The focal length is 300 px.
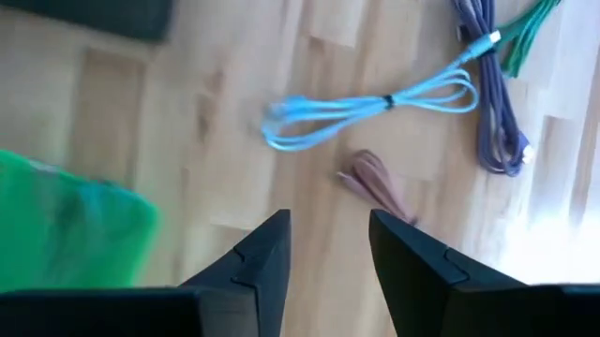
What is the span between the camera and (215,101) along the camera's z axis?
0.209 metres

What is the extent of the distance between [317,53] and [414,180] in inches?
4.88

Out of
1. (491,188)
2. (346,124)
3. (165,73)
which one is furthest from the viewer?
(491,188)

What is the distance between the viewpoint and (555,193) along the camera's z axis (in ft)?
0.888

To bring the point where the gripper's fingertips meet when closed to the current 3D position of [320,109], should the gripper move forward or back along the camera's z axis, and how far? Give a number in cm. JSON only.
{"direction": "forward", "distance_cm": 10.9}

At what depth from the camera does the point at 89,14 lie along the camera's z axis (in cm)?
19.0

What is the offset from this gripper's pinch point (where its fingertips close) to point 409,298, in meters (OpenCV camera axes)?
(0.015, 0.013, -0.035)

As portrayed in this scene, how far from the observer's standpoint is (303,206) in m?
0.226

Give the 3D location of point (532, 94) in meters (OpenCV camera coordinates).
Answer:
(0.197, -0.065, 0.261)

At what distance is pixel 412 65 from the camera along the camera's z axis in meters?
0.237

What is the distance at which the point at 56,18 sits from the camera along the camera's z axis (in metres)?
0.187

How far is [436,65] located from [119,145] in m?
0.241

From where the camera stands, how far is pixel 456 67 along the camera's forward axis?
0.233 meters

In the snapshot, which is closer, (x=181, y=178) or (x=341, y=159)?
(x=181, y=178)

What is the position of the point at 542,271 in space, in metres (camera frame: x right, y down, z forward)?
(0.215, 0.093, 0.273)

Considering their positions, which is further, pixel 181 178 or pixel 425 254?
pixel 181 178

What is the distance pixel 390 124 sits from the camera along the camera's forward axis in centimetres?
23.6

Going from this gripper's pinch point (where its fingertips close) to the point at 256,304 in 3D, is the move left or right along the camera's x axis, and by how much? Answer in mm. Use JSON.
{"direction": "left", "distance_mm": 20}

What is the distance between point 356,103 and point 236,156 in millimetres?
95

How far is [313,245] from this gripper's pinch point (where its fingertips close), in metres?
0.127

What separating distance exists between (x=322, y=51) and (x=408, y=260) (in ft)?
0.605

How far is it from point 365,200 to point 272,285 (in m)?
0.173

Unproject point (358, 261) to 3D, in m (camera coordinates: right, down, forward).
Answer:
(0.041, 0.073, 0.237)

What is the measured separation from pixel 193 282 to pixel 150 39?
7.50 inches

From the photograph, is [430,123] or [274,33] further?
[430,123]

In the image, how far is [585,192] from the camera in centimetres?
27.7

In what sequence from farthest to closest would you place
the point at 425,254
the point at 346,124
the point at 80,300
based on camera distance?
the point at 346,124, the point at 425,254, the point at 80,300
